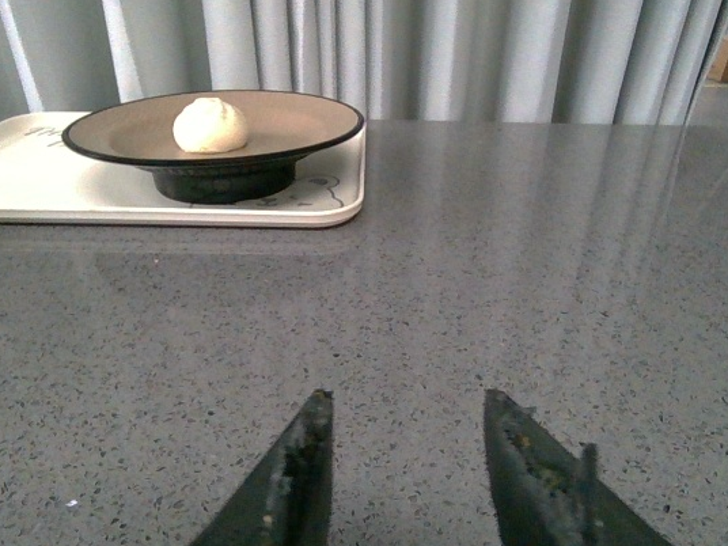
What distance separates the point at <443, 174> from the camera? Reply in plain English.
Maybe 47.5 cm.

camera to the point at <505, 374> distance pls
Reply in plain English.
24.1 cm from the camera.

which one is more distant the point at <216, 144> or the point at <285, 18>
Reply in plain English.
The point at <285, 18> is more distant.

Which is nearer to the camera, would you say: the point at <152, 140> or the point at <37, 412>? Reply in plain English.
The point at <37, 412> is closest.

Along the viewing direction, how far away is the point at <8, 174>? Reply in plain English.
45.8 cm, roughly.

